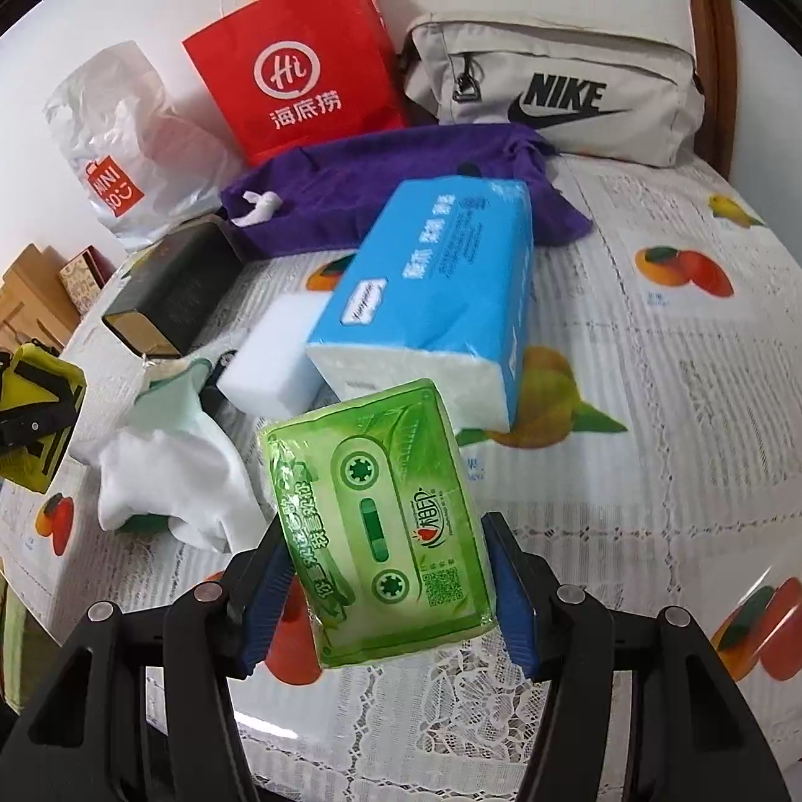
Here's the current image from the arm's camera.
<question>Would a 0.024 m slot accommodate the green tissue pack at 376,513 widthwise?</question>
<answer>no</answer>
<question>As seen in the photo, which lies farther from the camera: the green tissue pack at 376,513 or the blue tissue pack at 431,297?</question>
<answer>the blue tissue pack</answer>
